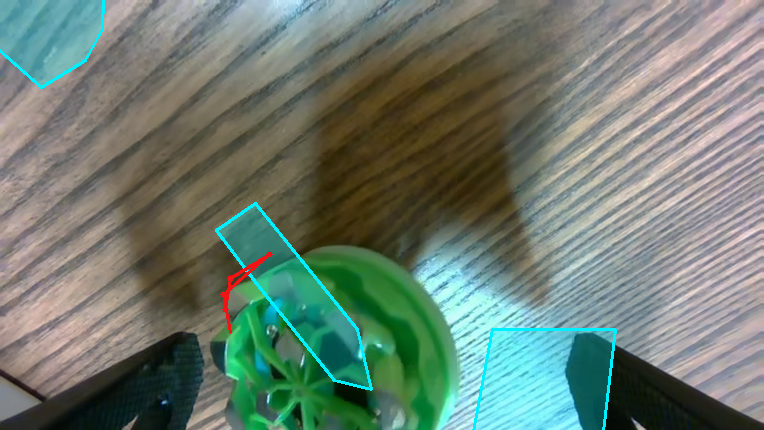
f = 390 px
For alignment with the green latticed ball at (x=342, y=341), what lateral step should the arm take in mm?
7 mm left.
